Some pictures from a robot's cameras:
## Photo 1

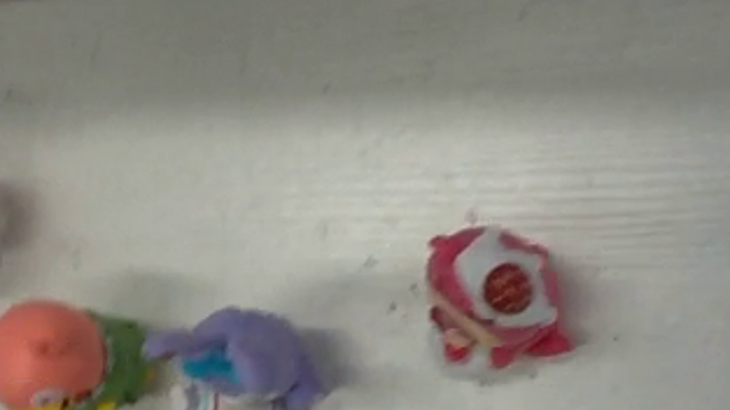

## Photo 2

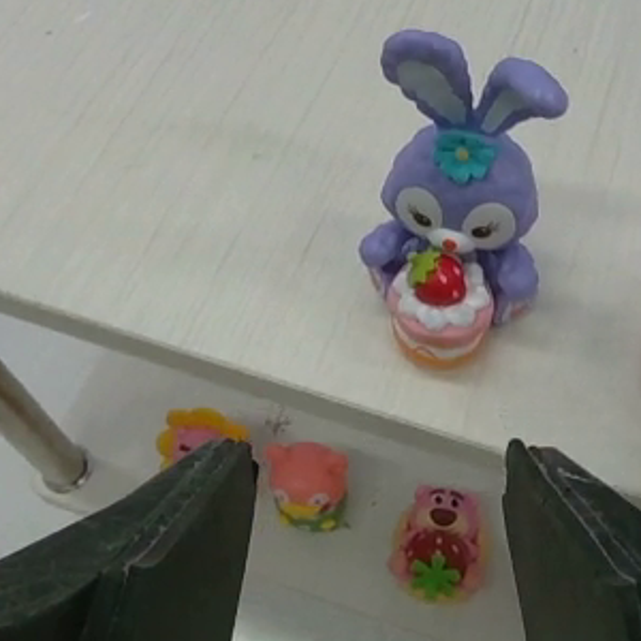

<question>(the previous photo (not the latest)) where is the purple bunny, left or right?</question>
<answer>Left.</answer>
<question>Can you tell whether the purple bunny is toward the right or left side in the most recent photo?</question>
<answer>Right.</answer>
